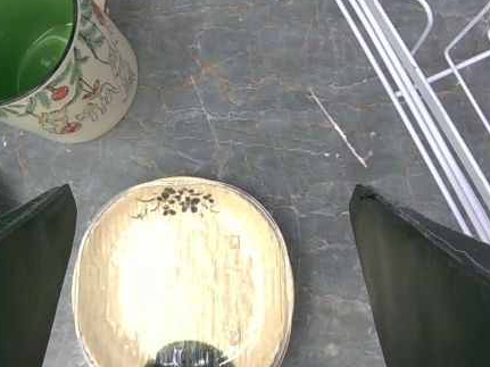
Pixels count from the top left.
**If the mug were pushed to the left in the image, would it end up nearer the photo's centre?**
no

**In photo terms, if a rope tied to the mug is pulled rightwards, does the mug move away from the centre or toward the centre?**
toward the centre

